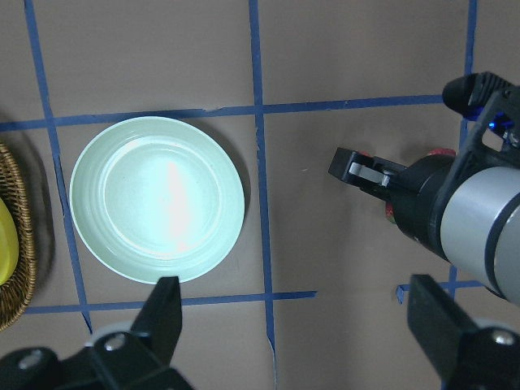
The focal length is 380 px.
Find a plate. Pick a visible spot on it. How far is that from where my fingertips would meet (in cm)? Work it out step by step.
Where the fingertips would meet: pixel (294, 285), depth ≈ 15.9 cm
Plate: pixel (156, 192), depth ≈ 44.8 cm
Ahead = object depth - fingertip depth = 44.8 - 15.9 = 28.9 cm
Right of the fingertips ≈ -14.1 cm
Down from the fingertips ≈ -3.9 cm
Straight-line distance = sqrt(ahead^2 + right^2 + down^2) = sqrt(28.9^2 + (-14.1)^2 + (-3.9)^2) = 32.4 cm
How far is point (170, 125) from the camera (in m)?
0.420
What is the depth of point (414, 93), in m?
0.433
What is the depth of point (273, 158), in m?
0.447
